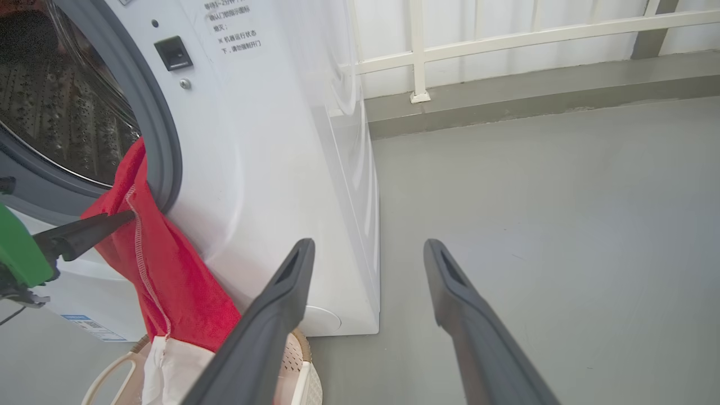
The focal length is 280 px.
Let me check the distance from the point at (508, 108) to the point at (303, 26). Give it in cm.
Looks like 93.4 cm.
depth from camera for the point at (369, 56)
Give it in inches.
Estimated at 35.9 in.
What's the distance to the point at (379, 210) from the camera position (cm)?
It's about 71.1 cm away.
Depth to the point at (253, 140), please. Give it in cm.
The camera is 22.3 cm from the point at (253, 140).
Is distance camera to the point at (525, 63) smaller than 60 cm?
No.
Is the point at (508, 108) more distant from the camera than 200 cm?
No.
